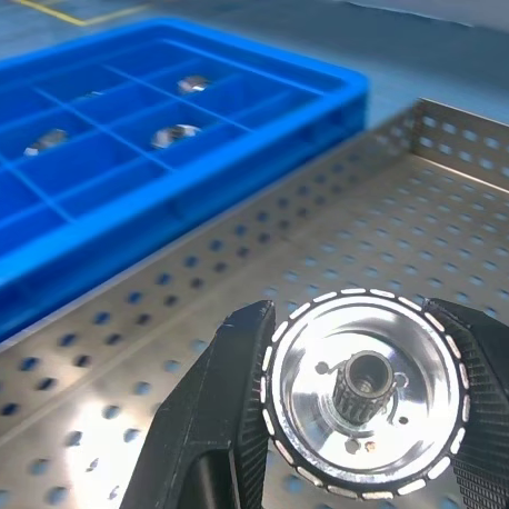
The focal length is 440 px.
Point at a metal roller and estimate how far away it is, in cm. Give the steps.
Location: (365, 400)
Edges: (365, 289), (365, 498)
Size in the image = 498 − 289 = 209 px
Actual size ≈ 3.8 cm
Distance = focal length × actual size / size in the image = 440 × 3.8 / 209 = 8.0 cm
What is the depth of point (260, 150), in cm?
23.3
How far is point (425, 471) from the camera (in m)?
0.073
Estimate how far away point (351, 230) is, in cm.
27.2
